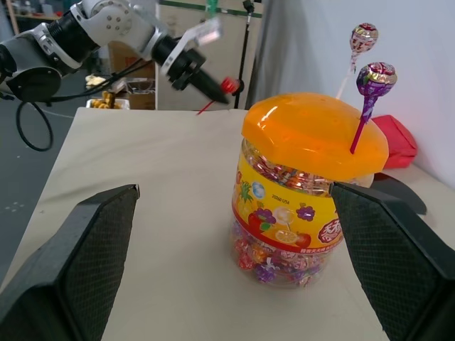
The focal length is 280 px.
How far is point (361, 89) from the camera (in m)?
0.212
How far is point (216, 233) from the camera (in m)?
0.407
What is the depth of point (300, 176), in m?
0.251
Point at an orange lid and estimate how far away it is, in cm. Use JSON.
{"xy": [303, 131], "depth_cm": 24.8}
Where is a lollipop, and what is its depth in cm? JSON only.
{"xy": [377, 78], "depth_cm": 20.1}
